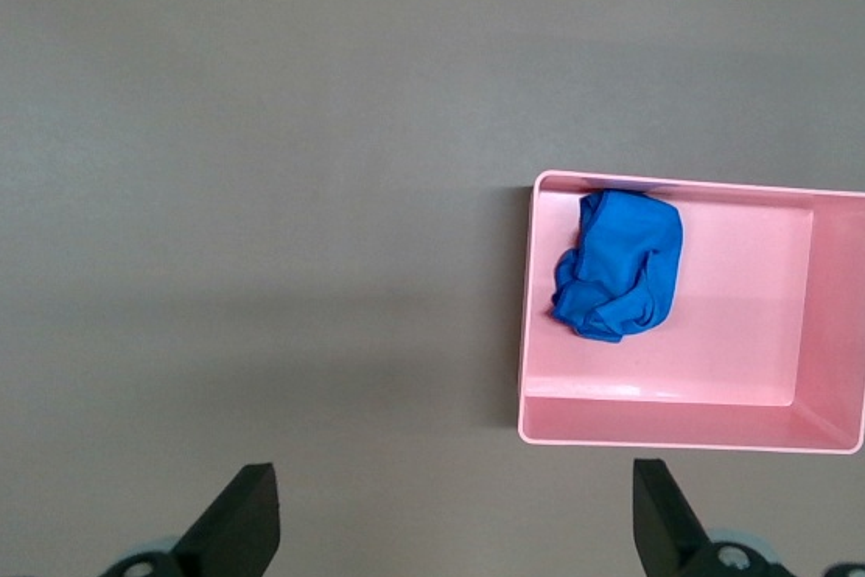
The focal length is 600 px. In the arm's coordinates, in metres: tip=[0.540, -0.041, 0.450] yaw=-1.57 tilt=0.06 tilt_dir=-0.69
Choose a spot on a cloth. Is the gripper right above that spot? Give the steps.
Cloth: at (613, 280)
Going straight down, the gripper lands at: (462, 281)
Offset right in the picture: about 0.146 m
Offset up in the picture: about 0.003 m
Picture right, in the arm's axes = (cos(yaw), sin(yaw)) = (cos(-1.57), sin(-1.57)) = (0.001, -1.000)
Picture up, in the arm's axes = (-sin(yaw), cos(yaw)) = (1.000, 0.001)
Move = offset right * picture right + offset up * picture up = 0.146 * (0.001, -1.000) + 0.003 * (1.000, 0.001) = (0.003, -0.146) m
Goal = tip + move = (0.540, -0.041) + (0.003, -0.146) = (0.543, -0.187) m
Length of the move = sqrt(0.003^2 + (-0.146)^2) = 0.146 m
Lined up (within 0.02 m)? 0.146 >= 0.02, so no
